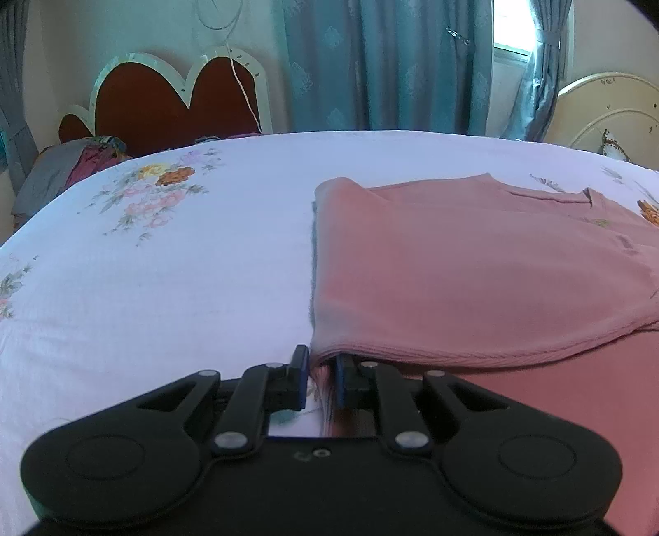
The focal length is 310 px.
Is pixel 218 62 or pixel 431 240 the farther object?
pixel 218 62

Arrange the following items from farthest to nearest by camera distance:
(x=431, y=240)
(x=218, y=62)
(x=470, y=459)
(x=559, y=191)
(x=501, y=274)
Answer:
(x=218, y=62) > (x=559, y=191) > (x=431, y=240) > (x=501, y=274) > (x=470, y=459)

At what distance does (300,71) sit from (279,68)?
0.14 meters

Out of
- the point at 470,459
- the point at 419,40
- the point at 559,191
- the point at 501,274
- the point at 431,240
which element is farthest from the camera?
the point at 419,40

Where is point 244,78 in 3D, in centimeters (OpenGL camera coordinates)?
(-34.0, 84.6, -106.1)

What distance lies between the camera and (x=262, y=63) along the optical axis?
3.463 feet

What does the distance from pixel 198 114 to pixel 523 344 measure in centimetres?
146.1

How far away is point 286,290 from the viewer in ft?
0.69

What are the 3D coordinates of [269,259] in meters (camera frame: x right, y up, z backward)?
(-0.044, 0.015, -0.237)

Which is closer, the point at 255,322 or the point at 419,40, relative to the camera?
the point at 255,322

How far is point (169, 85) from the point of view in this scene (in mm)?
1071

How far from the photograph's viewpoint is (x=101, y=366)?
167 mm

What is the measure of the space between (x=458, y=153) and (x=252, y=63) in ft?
3.53

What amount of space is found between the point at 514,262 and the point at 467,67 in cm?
117.1

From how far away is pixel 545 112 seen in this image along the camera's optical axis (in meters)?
0.93

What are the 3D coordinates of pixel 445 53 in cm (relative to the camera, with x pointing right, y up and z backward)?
(47.0, 87.6, -88.6)

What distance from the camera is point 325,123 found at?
115.1 cm

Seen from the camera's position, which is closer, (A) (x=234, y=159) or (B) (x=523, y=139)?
(A) (x=234, y=159)

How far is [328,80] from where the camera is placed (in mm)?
1022

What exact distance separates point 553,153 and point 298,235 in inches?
20.86

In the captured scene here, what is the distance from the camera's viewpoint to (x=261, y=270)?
227 millimetres

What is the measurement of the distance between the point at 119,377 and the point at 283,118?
130.3 centimetres

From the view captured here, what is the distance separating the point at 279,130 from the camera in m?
1.25
